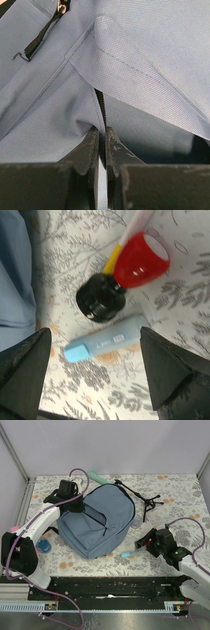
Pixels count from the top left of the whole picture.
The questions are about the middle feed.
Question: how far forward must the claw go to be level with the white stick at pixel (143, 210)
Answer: 77mm.

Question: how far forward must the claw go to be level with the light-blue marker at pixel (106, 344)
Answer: 22mm.

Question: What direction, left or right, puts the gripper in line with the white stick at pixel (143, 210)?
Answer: Right.

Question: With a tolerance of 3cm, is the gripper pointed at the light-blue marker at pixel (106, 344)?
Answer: Nope.

